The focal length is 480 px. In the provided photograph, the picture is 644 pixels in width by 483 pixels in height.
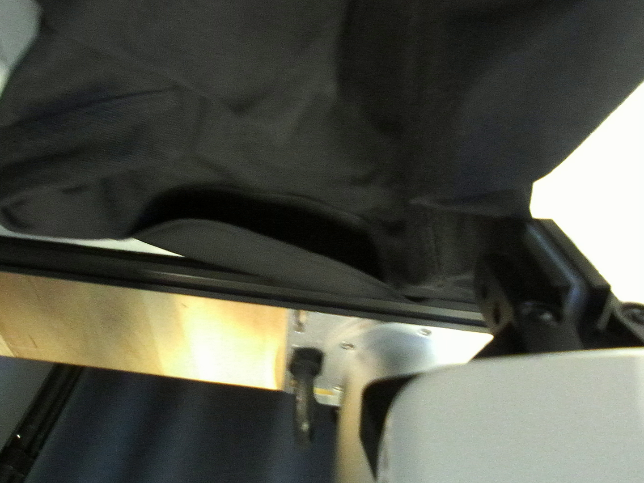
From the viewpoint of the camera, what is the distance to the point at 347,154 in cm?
22.7

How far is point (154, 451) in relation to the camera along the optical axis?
1.981 ft

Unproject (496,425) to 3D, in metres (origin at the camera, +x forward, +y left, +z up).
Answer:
(0.067, -0.024, -0.026)

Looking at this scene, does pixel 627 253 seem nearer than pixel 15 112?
No

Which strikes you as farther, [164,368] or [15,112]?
[164,368]

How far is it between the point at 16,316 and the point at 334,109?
0.325 m

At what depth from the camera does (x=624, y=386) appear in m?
0.071

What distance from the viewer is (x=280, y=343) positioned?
0.370 meters

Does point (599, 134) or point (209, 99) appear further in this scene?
point (599, 134)

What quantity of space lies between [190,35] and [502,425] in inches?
6.51

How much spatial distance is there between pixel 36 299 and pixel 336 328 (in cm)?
22.8

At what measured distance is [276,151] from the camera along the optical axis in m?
0.226

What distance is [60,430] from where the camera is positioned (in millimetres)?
614

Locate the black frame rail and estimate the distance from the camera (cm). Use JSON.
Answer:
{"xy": [206, 277], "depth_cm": 30.2}

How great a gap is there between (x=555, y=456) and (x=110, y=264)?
29.3 cm

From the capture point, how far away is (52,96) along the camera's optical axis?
0.582 ft

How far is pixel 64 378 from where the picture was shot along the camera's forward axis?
647 mm

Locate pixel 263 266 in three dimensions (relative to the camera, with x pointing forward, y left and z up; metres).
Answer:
(0.259, 0.031, -0.014)
